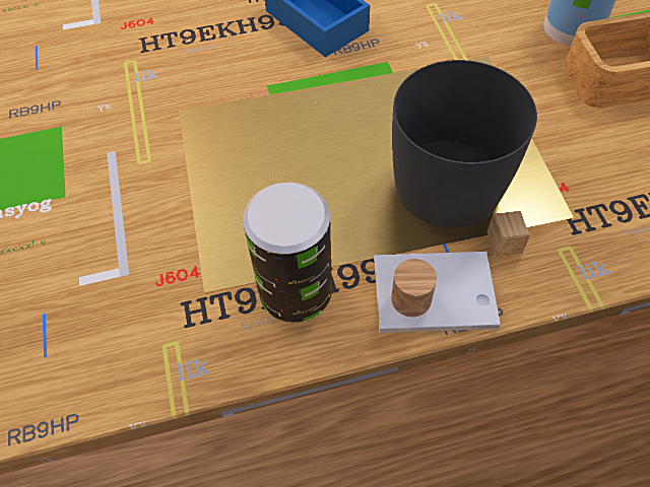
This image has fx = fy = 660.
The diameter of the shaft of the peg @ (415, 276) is 0.036 m.
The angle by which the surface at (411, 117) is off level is 85 degrees.
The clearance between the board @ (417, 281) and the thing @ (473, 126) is 0.030 m.
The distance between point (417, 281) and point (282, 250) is 0.130 m.
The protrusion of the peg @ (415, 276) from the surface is 0.039 m.
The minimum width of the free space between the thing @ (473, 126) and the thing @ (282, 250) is 0.098 m.
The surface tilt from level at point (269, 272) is 90 degrees.
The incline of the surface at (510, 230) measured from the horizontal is 1 degree.
